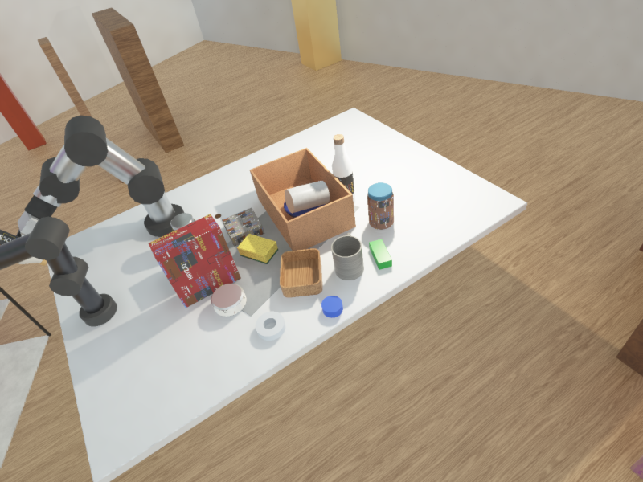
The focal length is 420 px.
Find the distance between pixel column 89, row 140 and the camera. -> 1.053 meters
Find the distance between the tray at column 301, row 273 and the camera. -> 1.116 meters
Find the distance between the mug at column 347, row 264 and the camera. -> 1.040 meters
Find the distance between the box at column 380, row 254 and the camera. -> 1.099 meters
Find the distance between the sponge at column 258, row 248 and the camera. -> 1.160 meters
Find the distance between pixel column 318, row 177 and the camera. -> 1.341 meters
